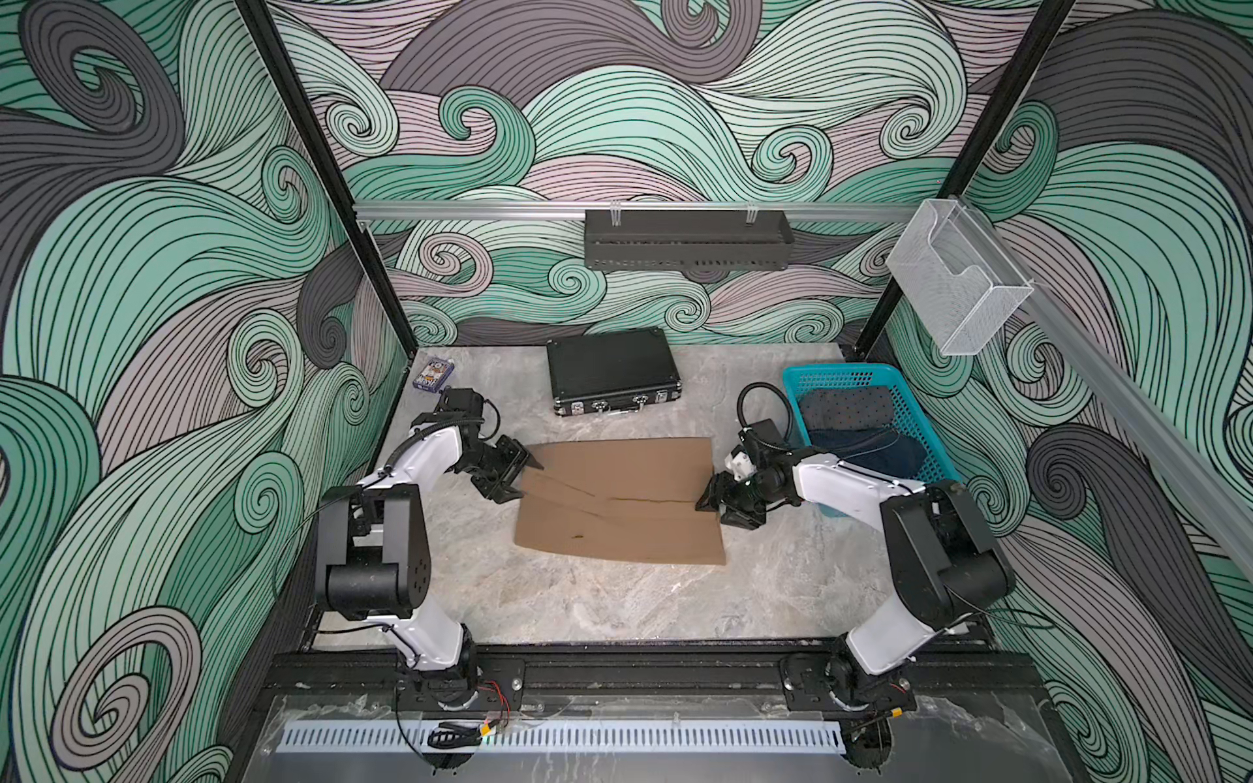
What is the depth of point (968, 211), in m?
0.876
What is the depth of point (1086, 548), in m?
0.692
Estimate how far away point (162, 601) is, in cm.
59.6
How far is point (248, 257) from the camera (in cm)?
72.7
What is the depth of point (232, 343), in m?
0.702
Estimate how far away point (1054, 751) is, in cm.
69.4
